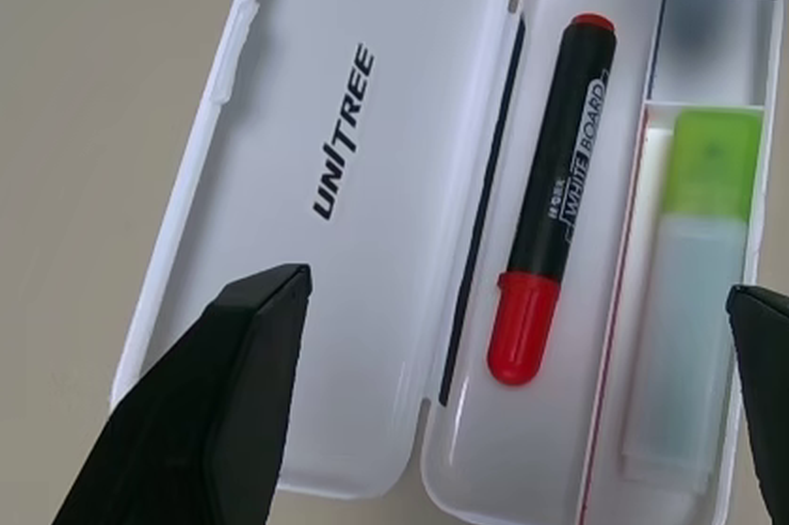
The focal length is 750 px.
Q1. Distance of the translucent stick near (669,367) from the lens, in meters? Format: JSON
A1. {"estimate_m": 0.216}

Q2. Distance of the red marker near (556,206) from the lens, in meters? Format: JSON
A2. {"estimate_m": 0.232}

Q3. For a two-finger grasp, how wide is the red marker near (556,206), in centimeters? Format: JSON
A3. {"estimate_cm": 1.8}

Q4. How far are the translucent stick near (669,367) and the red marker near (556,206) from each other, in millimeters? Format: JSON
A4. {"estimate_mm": 60}

